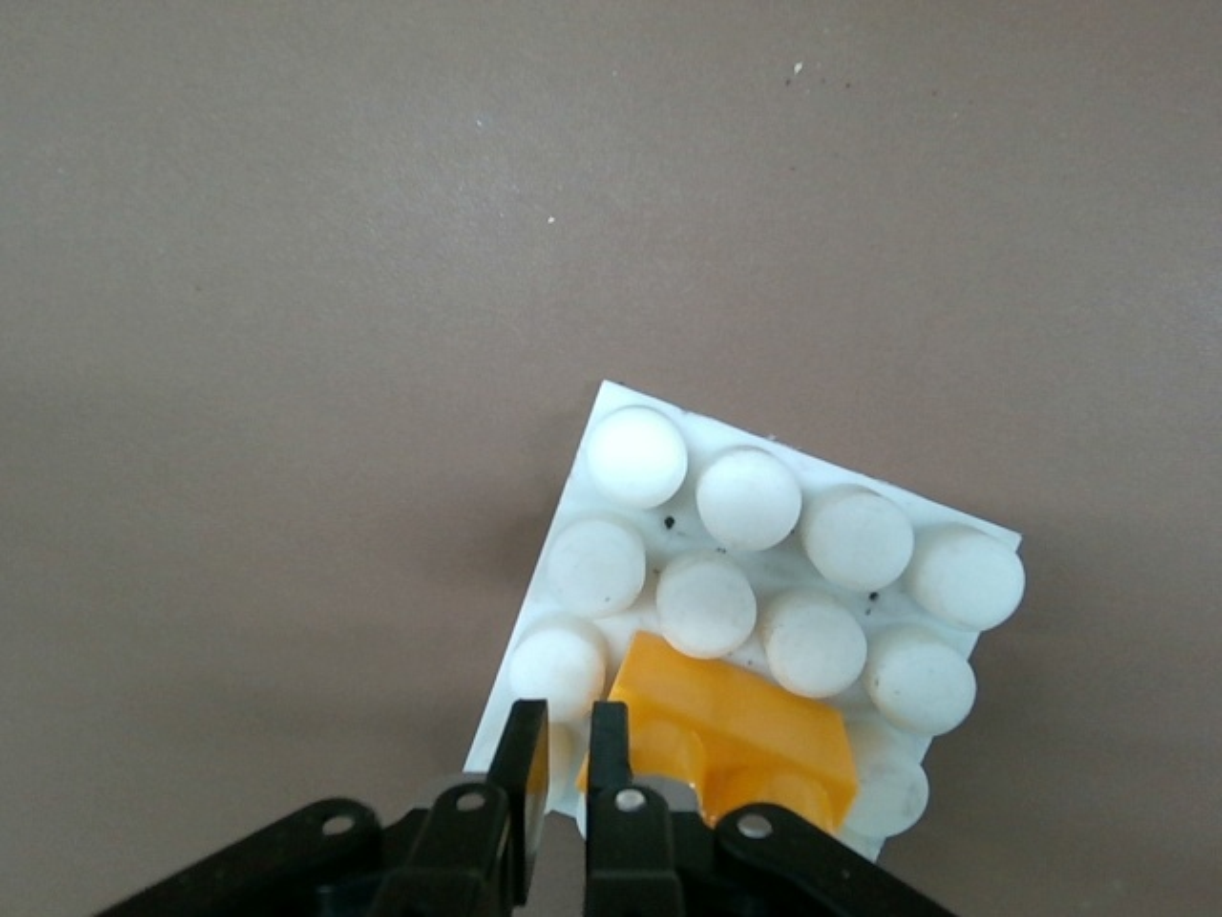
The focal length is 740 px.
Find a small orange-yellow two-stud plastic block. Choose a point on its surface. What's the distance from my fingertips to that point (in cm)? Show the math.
Where the fingertips would meet: at (570, 746), depth ≈ 16.4 cm
Small orange-yellow two-stud plastic block: at (715, 726), depth ≈ 17.8 cm
Forward = object depth - fingertip depth = 17.8 - 16.4 = 1.4 cm
Right of the fingertips ≈ 3.4 cm
Down from the fingertips ≈ 0.1 cm
Straight-line distance = sqrt(forward^2 + right^2 + down^2) = sqrt(1.4^2 + 3.4^2 + 0.1^2) = 3.7 cm
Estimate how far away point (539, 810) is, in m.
0.15
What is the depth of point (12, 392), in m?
0.22
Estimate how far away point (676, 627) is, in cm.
19.6
